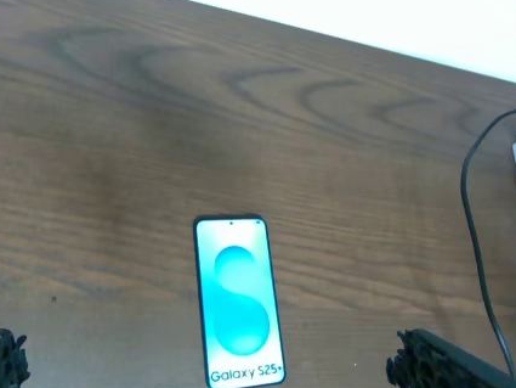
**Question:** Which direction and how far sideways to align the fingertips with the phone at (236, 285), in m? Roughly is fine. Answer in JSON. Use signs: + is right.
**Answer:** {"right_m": 0.03}

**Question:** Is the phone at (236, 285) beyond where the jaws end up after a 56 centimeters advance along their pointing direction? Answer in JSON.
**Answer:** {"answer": false}

